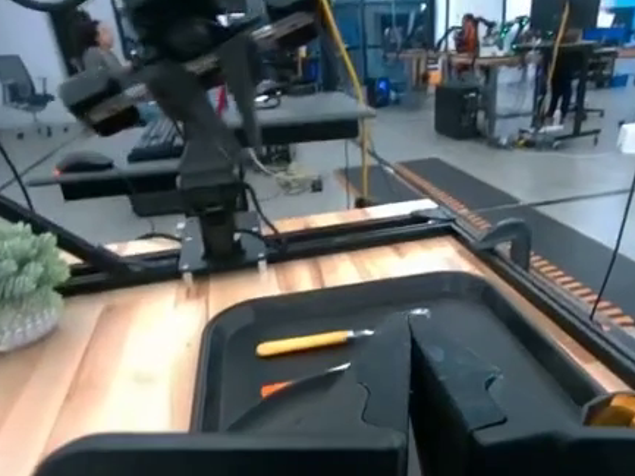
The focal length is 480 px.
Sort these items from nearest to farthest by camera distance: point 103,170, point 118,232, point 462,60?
point 103,170 < point 118,232 < point 462,60

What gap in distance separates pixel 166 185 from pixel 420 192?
255.7 centimetres

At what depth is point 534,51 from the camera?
3998mm

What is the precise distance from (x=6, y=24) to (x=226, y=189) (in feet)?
18.858

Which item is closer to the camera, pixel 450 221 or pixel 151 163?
pixel 450 221

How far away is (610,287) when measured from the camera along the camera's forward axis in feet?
6.636

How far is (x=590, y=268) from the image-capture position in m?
2.189

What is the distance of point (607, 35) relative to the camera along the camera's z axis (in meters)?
4.363

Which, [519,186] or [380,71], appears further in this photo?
[380,71]

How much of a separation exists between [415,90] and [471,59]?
109.6 centimetres

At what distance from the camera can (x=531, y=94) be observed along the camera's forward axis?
14.434ft

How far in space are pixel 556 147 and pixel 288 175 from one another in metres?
2.537

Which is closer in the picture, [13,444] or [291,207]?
[13,444]

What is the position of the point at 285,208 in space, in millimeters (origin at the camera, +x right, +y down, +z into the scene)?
(-204, -193, 3189)

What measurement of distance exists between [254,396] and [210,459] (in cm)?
45.1

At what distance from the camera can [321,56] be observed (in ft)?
4.689

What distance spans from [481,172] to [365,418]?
12.960 feet

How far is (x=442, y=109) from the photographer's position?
15.520 ft

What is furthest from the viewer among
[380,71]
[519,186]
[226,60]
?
[380,71]

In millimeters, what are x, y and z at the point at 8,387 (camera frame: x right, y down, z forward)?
(-318, 155, 517)

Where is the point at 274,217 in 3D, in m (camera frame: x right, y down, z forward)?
(-0.260, -0.128, 3.054)

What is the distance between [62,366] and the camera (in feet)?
1.780

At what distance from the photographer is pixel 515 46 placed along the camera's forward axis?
415.5 centimetres
